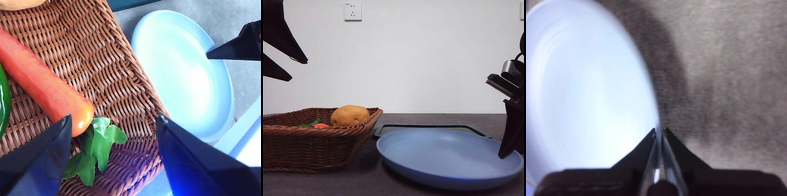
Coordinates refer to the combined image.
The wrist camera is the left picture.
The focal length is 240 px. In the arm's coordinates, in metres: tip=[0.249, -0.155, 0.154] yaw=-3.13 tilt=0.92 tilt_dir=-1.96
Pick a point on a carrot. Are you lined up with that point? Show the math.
Carrot: at (37, 78)
Where the gripper would land if it went straight down: (51, 161)
Offset right in the image ≈ -0.030 m
Offset up in the image ≈ 0.067 m
Image right, in the arm's axes = (cos(yaw), sin(yaw)) = (cos(-3.13), sin(-3.13)) = (-1.000, -0.012)
Image up, in the arm's axes = (-sin(yaw), cos(yaw)) = (0.012, -1.000)
Move = offset right · image right + offset up · image up = -0.030 · (-1.000, -0.012) + 0.067 · (0.012, -1.000) = (0.031, -0.067) m
New position = tip + move = (0.249, -0.155) + (0.031, -0.067) = (0.280, -0.222) m
Distance to move = √(0.031² + (-0.067)²) = 0.074 m
Lined up (within 0.02 m)? 0.074 ≥ 0.02, so no
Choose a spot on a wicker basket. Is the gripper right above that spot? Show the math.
Wicker basket: at (100, 47)
Where the gripper would land if it went straight down: (51, 161)
Offset right in the image ≈ 0.033 m
Offset up in the image ≈ 0.122 m
Image right, in the arm's axes = (cos(yaw), sin(yaw)) = (cos(-3.13), sin(-3.13)) = (-1.000, -0.012)
Image up, in the arm's axes = (-sin(yaw), cos(yaw)) = (0.012, -1.000)
Move = offset right · image right + offset up · image up = 0.033 · (-1.000, -0.012) + 0.122 · (0.012, -1.000) = (-0.032, -0.122) m
New position = tip + move = (0.249, -0.155) + (-0.032, -0.122) = (0.217, -0.277) m
Distance to move = √((-0.032)² + (-0.122)²) = 0.126 m
Lined up (within 0.02 m)? 0.126 ≥ 0.02, so no
